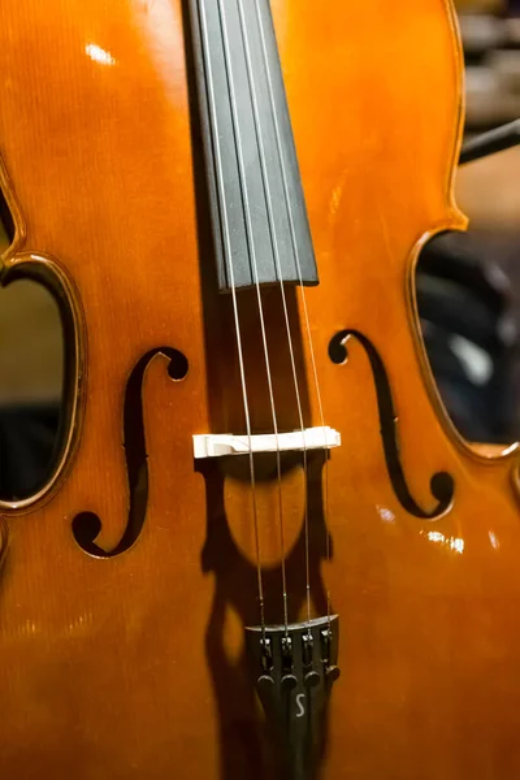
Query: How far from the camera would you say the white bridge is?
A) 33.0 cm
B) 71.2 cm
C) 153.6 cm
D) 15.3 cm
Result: B) 71.2 cm
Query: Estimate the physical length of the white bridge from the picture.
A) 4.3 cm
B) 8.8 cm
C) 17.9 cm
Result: B) 8.8 cm
